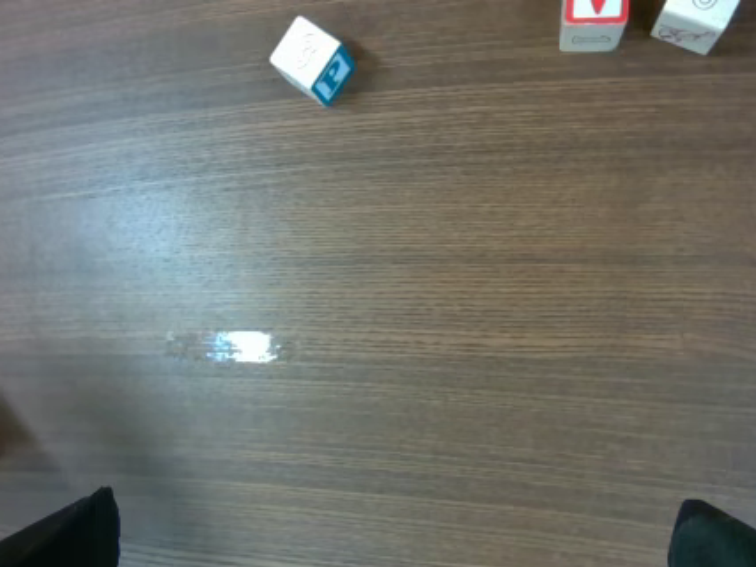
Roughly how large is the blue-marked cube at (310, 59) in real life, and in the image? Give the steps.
True size ≈ 4.2 cm
Opposite edges: (281, 40), (346, 83)
Size in the image = √((346 - 281)² + (83 - 40)²) = 78 px
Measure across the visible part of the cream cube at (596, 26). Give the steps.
True size ≈ 3.1 cm
Opposite edges: (562, 26), (625, 26)
Size in the image = 625 - 562 = 63 px
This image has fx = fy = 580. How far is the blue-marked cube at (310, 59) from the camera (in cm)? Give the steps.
Depth = focal length × true size / size in the image = 580 × 4.2 / 78 = 31.2 cm
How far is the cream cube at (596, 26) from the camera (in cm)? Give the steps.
Depth = focal length × true size / size in the image = 580 × 3.1 / 63 = 28.5 cm
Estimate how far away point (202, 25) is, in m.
0.359
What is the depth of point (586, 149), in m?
0.311
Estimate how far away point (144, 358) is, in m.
0.366
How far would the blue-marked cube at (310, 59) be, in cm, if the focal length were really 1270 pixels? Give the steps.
Depth = focal length × true size / size in the image = 1270 × 4.2 / 78 = 68.4 cm
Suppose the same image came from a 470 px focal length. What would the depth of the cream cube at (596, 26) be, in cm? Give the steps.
Depth = focal length × true size / size in the image = 470 × 3.1 / 63 = 23.1 cm
